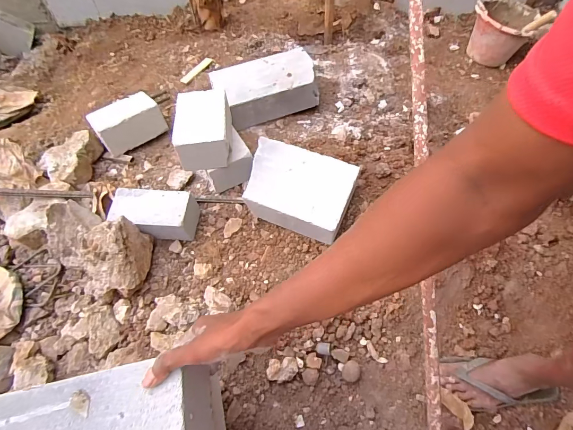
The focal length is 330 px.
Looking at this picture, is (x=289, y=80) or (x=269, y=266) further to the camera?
(x=289, y=80)

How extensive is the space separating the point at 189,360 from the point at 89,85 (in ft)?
4.17

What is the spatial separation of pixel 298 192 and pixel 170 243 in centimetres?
36.3

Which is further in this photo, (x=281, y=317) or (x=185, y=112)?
(x=185, y=112)

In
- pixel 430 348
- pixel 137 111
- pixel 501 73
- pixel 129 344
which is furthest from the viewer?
pixel 501 73

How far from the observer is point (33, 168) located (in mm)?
960

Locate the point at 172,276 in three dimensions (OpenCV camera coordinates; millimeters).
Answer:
(-281, 152, 822)

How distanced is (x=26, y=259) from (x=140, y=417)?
2.432 feet

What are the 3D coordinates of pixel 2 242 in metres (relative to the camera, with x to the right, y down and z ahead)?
(-0.780, 0.077, 0.919)

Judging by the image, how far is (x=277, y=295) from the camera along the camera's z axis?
0.35 metres

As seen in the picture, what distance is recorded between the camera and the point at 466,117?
4.331 feet

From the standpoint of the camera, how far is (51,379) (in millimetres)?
708

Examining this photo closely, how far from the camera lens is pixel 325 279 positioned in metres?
0.32

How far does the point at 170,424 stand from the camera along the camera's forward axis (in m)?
0.36

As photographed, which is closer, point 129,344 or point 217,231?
point 129,344

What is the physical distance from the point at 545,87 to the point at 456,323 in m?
0.84

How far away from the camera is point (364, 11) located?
5.431ft

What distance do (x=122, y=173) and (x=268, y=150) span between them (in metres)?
0.47

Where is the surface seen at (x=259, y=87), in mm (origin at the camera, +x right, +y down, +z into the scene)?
(-82, -387, 1018)

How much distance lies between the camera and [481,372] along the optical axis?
781mm

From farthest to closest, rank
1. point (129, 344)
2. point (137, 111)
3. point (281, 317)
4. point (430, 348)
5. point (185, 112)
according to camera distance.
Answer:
point (137, 111)
point (185, 112)
point (129, 344)
point (430, 348)
point (281, 317)

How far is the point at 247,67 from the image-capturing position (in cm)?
107.3

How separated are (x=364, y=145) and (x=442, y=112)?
520 millimetres
